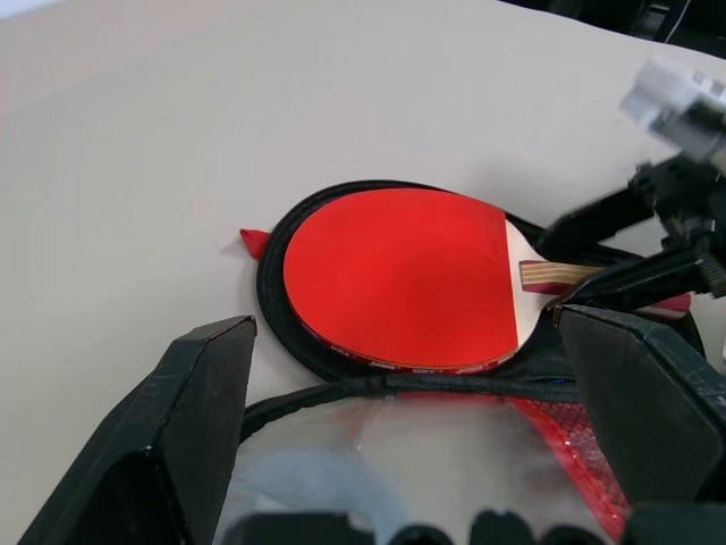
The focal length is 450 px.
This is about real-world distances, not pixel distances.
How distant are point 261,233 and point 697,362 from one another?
25.6 cm

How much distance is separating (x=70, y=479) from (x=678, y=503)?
0.085 metres

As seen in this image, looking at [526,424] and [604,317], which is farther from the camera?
[526,424]

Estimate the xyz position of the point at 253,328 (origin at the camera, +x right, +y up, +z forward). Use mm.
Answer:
(-26, -13, 106)

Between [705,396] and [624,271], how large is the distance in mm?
191

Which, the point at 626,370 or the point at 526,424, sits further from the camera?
the point at 526,424

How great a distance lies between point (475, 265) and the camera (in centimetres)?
28.4

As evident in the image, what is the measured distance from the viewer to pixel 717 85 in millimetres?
187

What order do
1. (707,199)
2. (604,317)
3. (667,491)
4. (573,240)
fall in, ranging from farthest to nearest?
(573,240), (707,199), (604,317), (667,491)

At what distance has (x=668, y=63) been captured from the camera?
0.199m

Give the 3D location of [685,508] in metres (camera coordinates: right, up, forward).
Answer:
(0.035, -0.025, 0.048)

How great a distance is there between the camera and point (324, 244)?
0.929ft

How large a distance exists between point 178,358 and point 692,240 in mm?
237

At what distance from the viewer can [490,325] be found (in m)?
0.258

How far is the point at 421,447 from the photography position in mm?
222

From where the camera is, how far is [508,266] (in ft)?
0.927

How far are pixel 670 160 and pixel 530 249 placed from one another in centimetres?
9.3

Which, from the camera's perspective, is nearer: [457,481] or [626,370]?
[626,370]

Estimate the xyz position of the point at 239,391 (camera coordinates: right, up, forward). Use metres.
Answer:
(-0.026, -0.024, 0.093)

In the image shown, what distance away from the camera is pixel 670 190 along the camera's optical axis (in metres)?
0.215

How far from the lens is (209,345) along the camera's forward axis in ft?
0.256

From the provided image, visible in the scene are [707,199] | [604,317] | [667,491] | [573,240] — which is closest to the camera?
[667,491]
